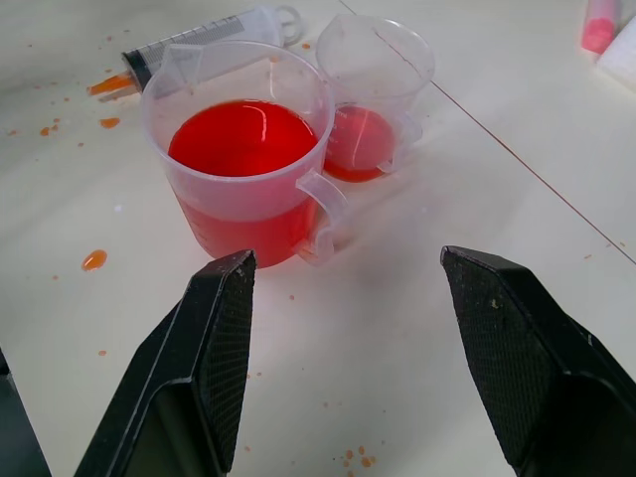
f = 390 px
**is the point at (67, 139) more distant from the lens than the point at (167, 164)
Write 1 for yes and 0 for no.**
1

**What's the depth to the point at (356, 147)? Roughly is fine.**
Roughly 279 mm.

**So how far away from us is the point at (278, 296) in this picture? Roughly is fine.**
Roughly 253 mm.

